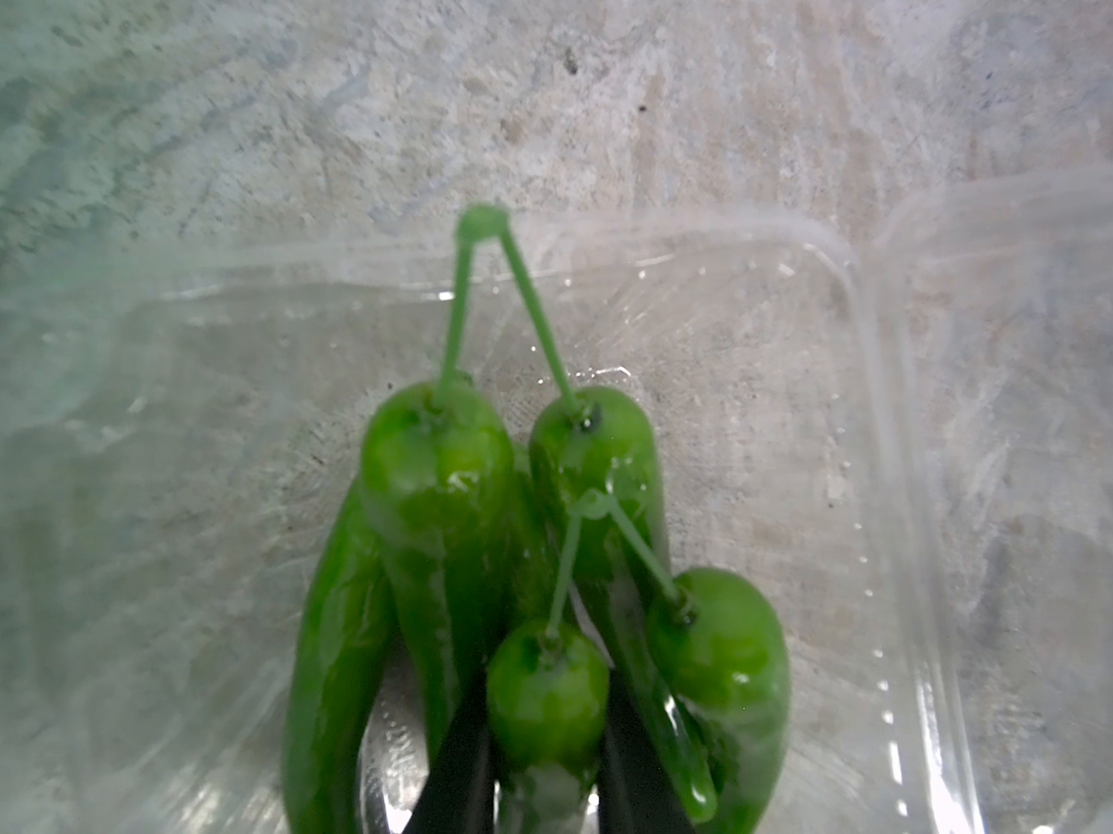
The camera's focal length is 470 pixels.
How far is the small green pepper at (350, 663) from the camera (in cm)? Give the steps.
Actual size ≈ 1.7 cm
Endpoints: (295, 653), (383, 670)
Apparent size = √((383 − 295)² + (670 − 653)²) = 90 px
Distance = focal length × actual size ÷ apparent size = 470 × 1.7 ÷ 90 = 8.9 cm
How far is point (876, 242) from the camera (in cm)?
15.4
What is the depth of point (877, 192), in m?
0.156
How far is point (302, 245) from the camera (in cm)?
10.9
